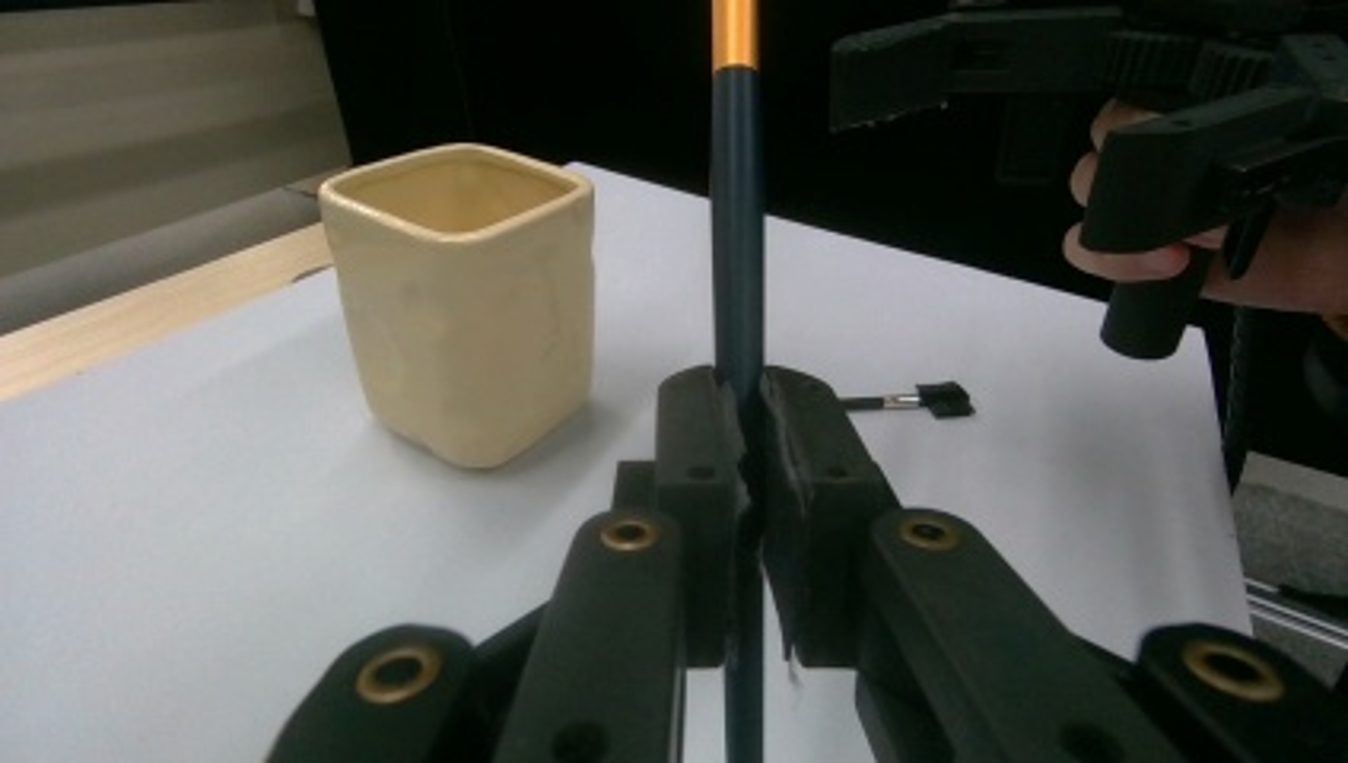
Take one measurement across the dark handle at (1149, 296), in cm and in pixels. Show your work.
Real size ≈ 2.3 cm
Endpoints: (1121, 286), (1190, 311)
Apparent size = √((1190 − 1121)² + (311 − 286)²) = 73 px
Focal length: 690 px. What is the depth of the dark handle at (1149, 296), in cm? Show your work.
Depth = focal length × real size / apparent size = 690 × 2.3 / 73 = 21.7 cm
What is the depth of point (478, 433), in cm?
27.6
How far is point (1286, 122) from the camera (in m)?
0.146
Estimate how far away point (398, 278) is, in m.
0.242
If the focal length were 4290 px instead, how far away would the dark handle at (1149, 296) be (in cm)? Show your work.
Depth = focal length × real size / apparent size = 4290 × 2.3 / 73 = 135.2 cm
